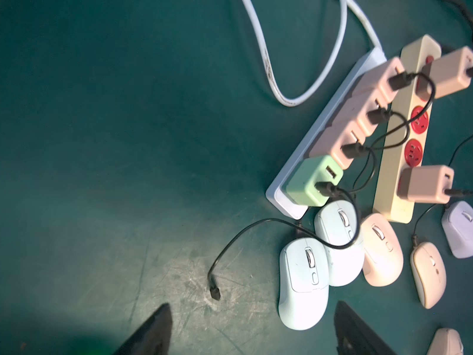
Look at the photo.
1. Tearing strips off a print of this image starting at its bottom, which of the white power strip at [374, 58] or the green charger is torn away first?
The green charger.
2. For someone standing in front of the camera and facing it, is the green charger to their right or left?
Left.
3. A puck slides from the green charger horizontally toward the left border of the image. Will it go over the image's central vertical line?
Yes.
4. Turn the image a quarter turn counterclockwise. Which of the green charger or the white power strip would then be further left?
The white power strip.
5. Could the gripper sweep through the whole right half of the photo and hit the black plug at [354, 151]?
Yes.
